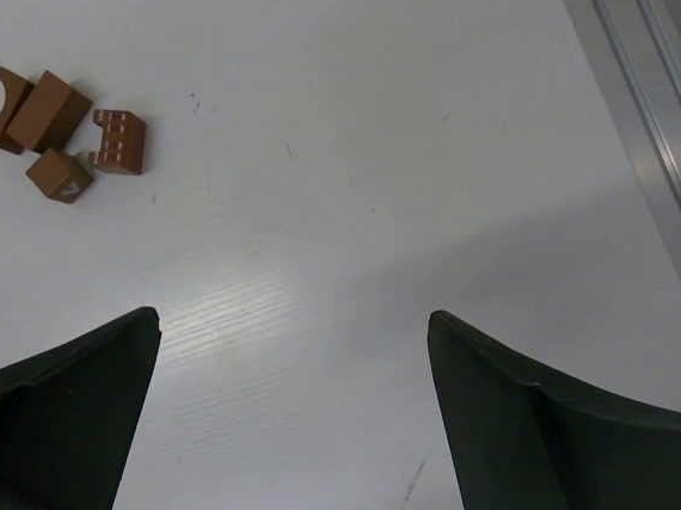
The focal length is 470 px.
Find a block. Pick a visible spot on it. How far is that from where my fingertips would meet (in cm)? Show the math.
Where the fingertips would meet: at (290, 319), depth: about 14.9 cm
Block: at (44, 124), depth: about 36.3 cm
Forward = object depth - fingertip depth = 36.3 - 14.9 = 21.4 cm
Right of the fingertips: about -20.1 cm
Down from the fingertips: about -12.4 cm
Distance = sqrt(forward^2 + right^2 + down^2) = sqrt(21.4^2 + (-20.1)^2 + (-12.4)^2) = 31.9 cm
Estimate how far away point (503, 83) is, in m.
0.352
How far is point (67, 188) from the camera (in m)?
0.367
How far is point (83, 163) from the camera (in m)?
0.387
